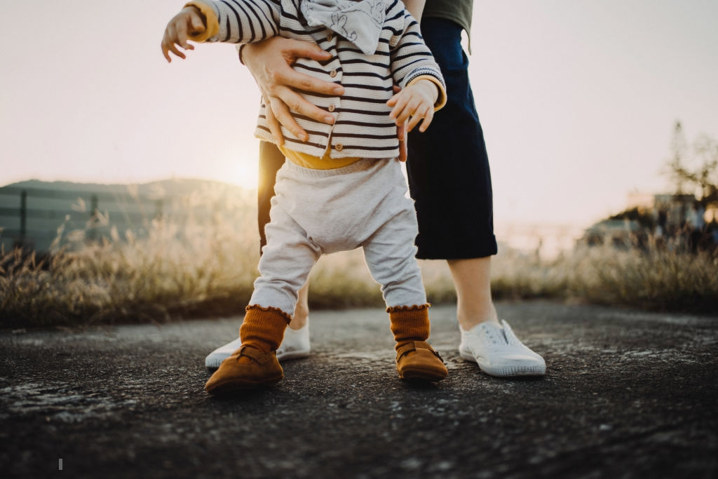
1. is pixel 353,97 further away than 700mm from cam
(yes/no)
Yes
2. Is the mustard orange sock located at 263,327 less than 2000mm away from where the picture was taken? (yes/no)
Yes
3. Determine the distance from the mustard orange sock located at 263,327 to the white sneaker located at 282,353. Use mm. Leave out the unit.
214
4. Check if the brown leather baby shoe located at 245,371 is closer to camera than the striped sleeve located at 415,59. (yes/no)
Yes
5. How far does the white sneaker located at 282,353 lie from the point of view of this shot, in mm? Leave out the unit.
1047
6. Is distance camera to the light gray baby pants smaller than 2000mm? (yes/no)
Yes
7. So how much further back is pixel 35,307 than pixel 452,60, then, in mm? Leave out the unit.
384
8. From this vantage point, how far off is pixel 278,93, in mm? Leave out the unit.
929
